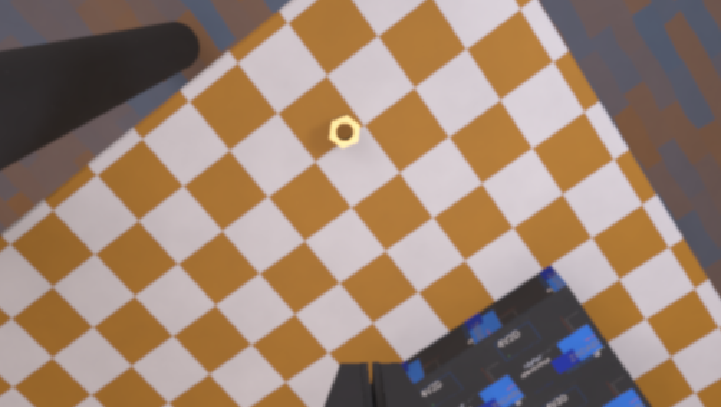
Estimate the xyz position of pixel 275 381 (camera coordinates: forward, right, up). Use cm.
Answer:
(50.4, -6.7, -14.1)

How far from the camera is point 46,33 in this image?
1.192 meters

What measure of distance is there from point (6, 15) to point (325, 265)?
1.021 m

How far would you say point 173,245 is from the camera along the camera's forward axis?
1.525 feet

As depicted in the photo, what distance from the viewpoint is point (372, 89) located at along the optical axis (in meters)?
0.440

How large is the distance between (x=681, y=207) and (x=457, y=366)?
43.23 inches

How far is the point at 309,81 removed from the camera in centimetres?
43.5

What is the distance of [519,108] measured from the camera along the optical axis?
1.477 ft

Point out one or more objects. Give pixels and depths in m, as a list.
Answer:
- box (540,386): 0.478 m
- nut (343,140): 0.442 m

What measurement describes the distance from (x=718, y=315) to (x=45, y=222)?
1.683 feet

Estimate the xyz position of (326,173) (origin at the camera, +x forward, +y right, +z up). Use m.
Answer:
(0.456, -0.024, 0.021)

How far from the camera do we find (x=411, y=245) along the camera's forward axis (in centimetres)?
47.6

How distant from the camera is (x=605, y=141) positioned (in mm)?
461

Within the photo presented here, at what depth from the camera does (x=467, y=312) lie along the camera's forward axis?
49.6 cm
